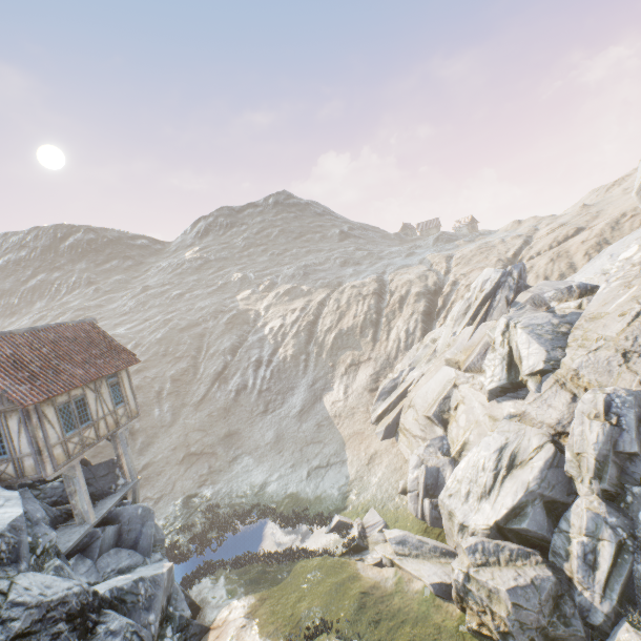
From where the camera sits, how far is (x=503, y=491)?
15.1 meters

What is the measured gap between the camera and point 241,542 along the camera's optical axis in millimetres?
21594

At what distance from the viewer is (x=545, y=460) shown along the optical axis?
579 inches

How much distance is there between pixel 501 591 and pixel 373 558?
7400 mm

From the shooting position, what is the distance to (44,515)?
519 inches

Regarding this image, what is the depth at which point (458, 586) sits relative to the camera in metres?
13.1

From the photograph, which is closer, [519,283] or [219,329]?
[519,283]

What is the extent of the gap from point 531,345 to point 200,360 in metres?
40.1

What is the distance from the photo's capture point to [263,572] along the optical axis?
18.2 metres

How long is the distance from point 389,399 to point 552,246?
1085 inches

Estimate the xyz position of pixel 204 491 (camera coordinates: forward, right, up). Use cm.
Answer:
(2727, -940, -1380)

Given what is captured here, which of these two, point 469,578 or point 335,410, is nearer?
point 469,578

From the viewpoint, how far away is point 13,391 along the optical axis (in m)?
12.6

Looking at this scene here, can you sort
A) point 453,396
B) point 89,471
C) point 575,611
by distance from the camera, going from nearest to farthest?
point 575,611 → point 89,471 → point 453,396

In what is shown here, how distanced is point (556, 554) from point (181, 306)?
6519 centimetres

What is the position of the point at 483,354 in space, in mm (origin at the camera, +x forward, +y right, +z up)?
(23331, 11225, -2351)

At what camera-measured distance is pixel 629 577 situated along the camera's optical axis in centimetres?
1125

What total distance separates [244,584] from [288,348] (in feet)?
92.4

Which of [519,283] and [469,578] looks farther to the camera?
[519,283]

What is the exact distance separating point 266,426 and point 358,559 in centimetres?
1779

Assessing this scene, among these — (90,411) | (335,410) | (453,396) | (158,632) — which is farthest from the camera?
(335,410)

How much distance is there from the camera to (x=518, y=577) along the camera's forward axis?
11.8 m

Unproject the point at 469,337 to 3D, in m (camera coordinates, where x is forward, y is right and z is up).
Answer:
(25.99, 11.39, -1.33)
